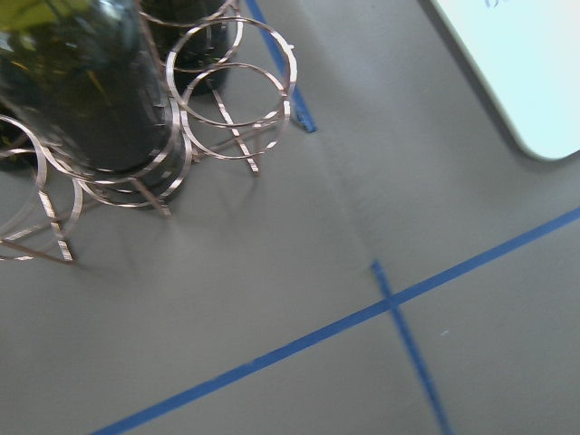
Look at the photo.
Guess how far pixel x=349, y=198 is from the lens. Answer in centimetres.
39.9 cm.
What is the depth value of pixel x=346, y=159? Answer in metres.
0.408 m.
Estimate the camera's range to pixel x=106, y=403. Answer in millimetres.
337 mm.
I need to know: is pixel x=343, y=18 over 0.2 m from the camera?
Yep.
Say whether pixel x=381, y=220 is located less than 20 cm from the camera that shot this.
Nope.
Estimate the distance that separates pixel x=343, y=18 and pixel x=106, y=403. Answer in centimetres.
42.7 cm.
